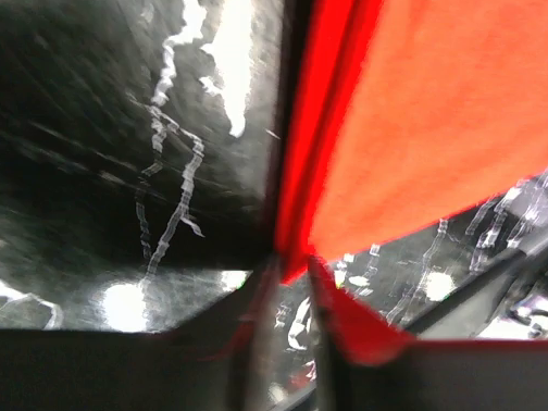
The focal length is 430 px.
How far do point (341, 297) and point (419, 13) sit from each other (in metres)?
0.085

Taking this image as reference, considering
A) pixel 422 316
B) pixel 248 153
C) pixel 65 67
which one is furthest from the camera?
pixel 422 316

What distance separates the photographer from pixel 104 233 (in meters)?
0.104

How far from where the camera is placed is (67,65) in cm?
7.9

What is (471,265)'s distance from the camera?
1.021ft

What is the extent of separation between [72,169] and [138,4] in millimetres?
36

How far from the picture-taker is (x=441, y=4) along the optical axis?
0.126 meters

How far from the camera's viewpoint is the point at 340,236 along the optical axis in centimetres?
16.7

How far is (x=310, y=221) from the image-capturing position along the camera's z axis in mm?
144

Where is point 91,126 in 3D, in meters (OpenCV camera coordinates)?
(-0.037, -0.016, 0.088)

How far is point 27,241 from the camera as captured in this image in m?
0.094

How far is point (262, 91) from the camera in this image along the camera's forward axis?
0.109 m

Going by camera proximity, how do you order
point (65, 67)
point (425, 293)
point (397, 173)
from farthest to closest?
point (425, 293)
point (397, 173)
point (65, 67)

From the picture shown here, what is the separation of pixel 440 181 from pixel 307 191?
9.4cm

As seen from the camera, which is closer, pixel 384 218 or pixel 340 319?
pixel 340 319

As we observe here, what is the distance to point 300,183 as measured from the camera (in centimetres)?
13.3

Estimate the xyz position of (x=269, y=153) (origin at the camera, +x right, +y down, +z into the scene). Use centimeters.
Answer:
(-0.1, -1.5, 12.2)

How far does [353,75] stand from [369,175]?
0.048m

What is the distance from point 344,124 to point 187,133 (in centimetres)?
5.1

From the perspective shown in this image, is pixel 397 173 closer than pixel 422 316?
Yes

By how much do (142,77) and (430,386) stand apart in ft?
0.264

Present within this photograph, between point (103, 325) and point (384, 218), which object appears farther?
point (384, 218)

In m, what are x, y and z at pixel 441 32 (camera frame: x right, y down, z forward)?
(0.054, -0.055, 0.132)
